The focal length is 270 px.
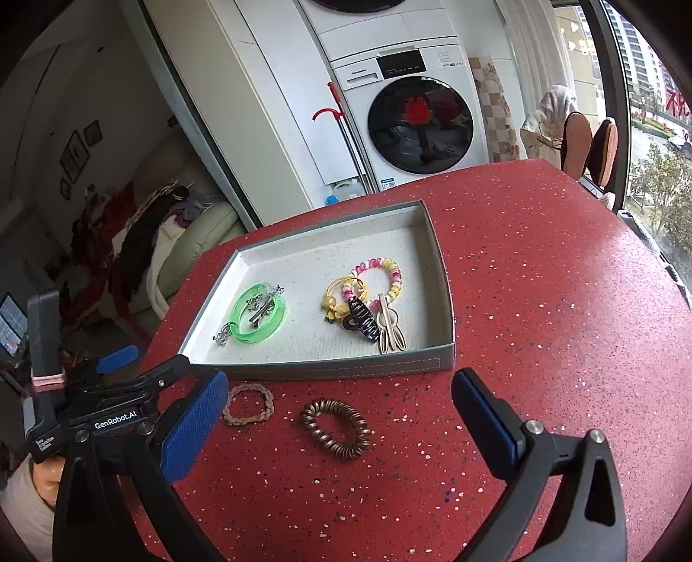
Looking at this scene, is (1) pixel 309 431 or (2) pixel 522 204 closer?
(1) pixel 309 431

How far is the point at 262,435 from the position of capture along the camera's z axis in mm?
202

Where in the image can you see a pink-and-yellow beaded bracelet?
(383, 276)

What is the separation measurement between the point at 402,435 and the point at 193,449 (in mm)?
142

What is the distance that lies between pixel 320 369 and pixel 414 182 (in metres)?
0.367

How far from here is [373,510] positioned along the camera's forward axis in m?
0.133

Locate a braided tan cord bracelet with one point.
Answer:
[249, 404]

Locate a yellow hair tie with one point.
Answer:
[344, 293]

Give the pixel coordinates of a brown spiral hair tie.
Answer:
[338, 427]

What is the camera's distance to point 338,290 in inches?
11.43

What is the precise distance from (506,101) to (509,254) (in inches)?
49.01

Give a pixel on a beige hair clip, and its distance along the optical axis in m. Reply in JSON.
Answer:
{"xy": [389, 331], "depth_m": 0.223}

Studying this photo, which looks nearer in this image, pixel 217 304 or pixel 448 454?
pixel 448 454

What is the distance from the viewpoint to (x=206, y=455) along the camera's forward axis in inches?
7.94

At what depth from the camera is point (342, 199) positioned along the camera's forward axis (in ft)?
4.200

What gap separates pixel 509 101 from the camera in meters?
0.850

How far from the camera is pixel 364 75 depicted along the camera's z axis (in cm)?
84.6

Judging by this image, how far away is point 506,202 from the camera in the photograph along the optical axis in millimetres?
297

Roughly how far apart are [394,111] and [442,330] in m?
1.140

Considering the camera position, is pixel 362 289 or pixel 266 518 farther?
pixel 362 289

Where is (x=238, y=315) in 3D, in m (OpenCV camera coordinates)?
(-0.124, 0.025, 0.313)

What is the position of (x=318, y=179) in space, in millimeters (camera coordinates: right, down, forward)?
(-99, -584, 1249)
